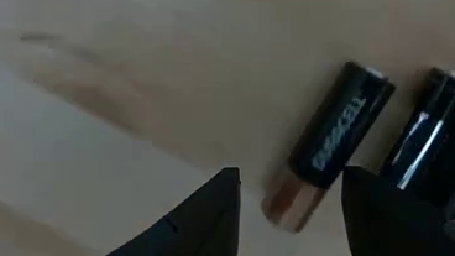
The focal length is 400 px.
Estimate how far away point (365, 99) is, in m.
0.104
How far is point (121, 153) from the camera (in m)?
0.121
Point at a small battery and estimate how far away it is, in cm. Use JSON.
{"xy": [348, 111], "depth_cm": 10.5}
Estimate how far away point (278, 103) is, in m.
0.113
